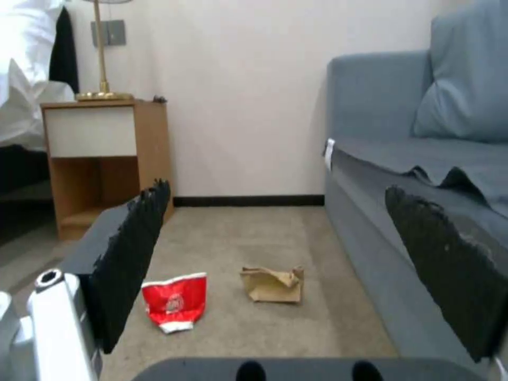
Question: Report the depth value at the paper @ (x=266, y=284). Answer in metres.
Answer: 0.743 metres.

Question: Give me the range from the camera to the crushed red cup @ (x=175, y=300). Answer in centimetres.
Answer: 66.5 centimetres.

